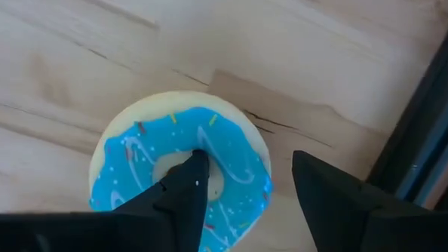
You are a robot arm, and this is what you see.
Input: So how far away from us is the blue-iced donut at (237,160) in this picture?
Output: 10 cm
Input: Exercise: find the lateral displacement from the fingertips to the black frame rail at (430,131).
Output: 9 cm to the right
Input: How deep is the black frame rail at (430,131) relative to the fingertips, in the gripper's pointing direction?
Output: 2 cm
